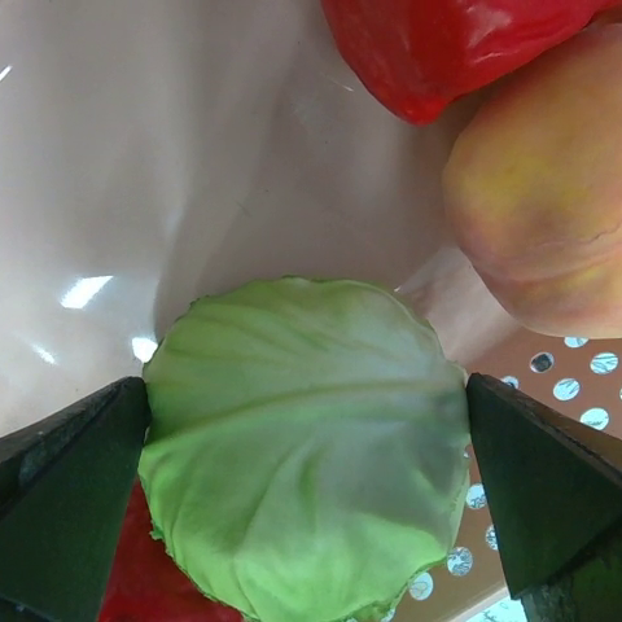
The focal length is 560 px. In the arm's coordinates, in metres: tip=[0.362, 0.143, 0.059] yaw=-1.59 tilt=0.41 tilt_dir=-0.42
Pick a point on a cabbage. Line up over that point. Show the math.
Cabbage: at (305, 460)
Going straight down, the gripper lands at: (305, 386)
Gap right in the picture ≈ -0.004 m
Gap up in the picture ≈ -0.001 m
Picture right, in the arm's axes = (cos(yaw), sin(yaw)) = (cos(-1.59), sin(-1.59)) = (-0.019, -1.000)
Picture up, in the arm's axes = (-sin(yaw), cos(yaw)) = (1.000, -0.019)
Move = gap right × picture right + gap up × picture up = -0.004 × (-0.019, -1.000) + (-0.001) × (1.000, -0.019) = (-0.001, 0.004) m
Target = tip + move = (0.362, 0.143) + (-0.001, 0.004) = (0.361, 0.147) m
Distance to move = √((-0.001)² + 0.004²) = 0.004 m
Lined up before moving (within 0.02 m)? 0.004 < 0.02, so yes
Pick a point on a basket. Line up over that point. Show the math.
Basket: at (46, 165)
Going straight down, the gripper lands at: (305, 386)
Gap right in the picture ≈ -0.067 m
Gap up in the picture ≈ 0.050 m
Picture right, in the arm's axes = (cos(yaw), sin(yaw)) = (cos(-1.59), sin(-1.59)) = (-0.019, -1.000)
Picture up, in the arm's axes = (-sin(yaw), cos(yaw)) = (1.000, -0.019)
Move = gap right × picture right + gap up × picture up = -0.067 × (-0.019, -1.000) + 0.050 × (1.000, -0.019) = (0.051, 0.066) m
Target = tip + move = (0.362, 0.143) + (0.051, 0.066) = (0.413, 0.209) m
Distance to move = √(0.051² + 0.066²) = 0.083 m
Lined up before moving (within 0.02 m)? 0.083 ≥ 0.02, so no
